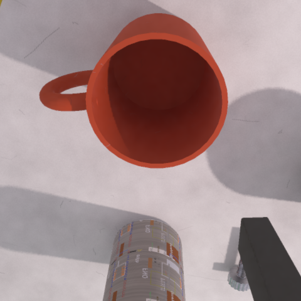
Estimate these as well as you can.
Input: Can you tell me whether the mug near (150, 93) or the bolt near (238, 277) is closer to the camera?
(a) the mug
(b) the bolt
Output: a
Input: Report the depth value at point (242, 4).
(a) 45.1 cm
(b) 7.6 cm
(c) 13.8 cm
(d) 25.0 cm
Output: d
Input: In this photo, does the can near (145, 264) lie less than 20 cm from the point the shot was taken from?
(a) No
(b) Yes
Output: a
